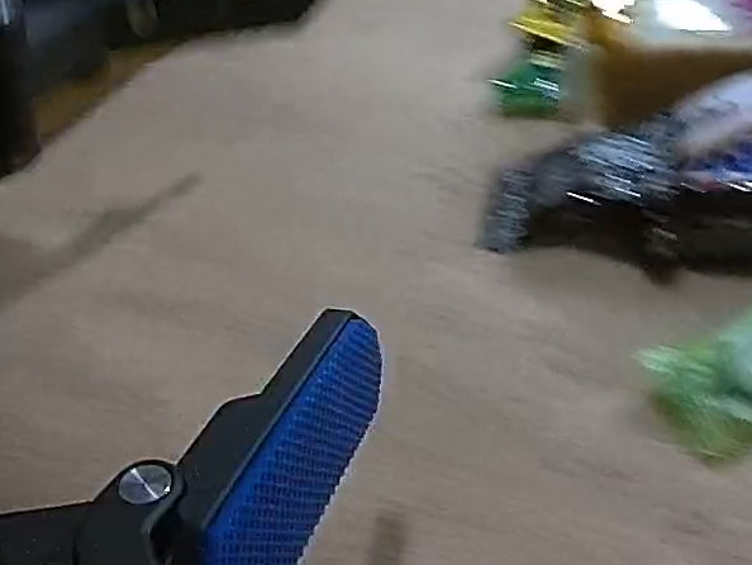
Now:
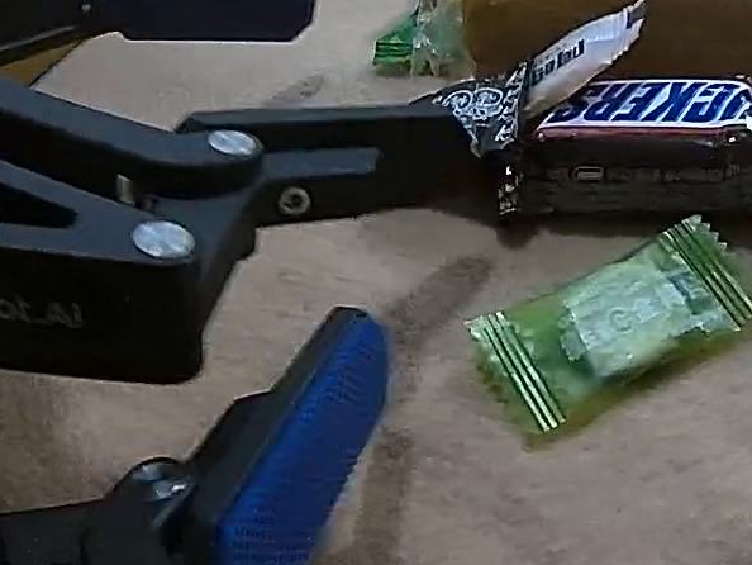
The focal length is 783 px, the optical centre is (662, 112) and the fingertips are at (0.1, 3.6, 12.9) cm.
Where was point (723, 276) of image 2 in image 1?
out of view
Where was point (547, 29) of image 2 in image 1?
[679, 84]
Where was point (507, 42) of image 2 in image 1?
[641, 94]
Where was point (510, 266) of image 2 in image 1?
[660, 302]
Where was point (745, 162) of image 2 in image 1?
out of view
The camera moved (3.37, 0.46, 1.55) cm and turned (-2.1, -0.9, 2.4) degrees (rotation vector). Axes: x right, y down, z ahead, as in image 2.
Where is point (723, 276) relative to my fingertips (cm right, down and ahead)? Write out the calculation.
Same point in image 1: out of view, so can't triangulate
Estimated depth: about 13.8 cm
Right of the camera = (x - centre x) * depth / focal length = (723 - 662) * 13.8 / 783 = 1.1 cm
Down from the camera = (y - centre y) * depth / focal length = (276 - 112) * 13.8 / 783 = 2.9 cm
Offset = (right, down, depth) - fingertips = (1.1, 2.9, 13.8) - (0.1, 3.6, 12.9) = (1.0, -0.7, 0.9) cm
Would the fingertips close on that exact spot? maybe
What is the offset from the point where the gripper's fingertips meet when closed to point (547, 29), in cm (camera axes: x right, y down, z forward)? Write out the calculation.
Same point in image 1: (679, 84)
Lens distortion: small
Without the rotation = (679, 84) rotated by (2.1, 0.9, -2.4) degrees = (690, 54)
Parallax in x = 690 - 547 = 143 px
Pixels from centre = 690 - 662 = 28 px
Depth = (focal length * move right - pixels from centre * move ahead) / parallax = (783 * 3.37 - 28 * 1.55) / 143 = (2638.71 - 43.4) / 143 = 2595.31 / 143 = 18.1 cm
Right of the camera = (x - centre x) * depth / focal length = (547 - 662) * 18.1 / 783 = -2.7 cm
Down from the camera = (y - centre y) * depth / focal length = (29 - 112) * 18.1 / 783 = -1.9 cm
Offset = (right, down, depth) - fingertips = (-2.7, -1.9, 18.1) - (0.1, 3.6, 12.9) = (-2.8, -5.5, 5.2) cm
Would the fingertips close on that exact spot? no
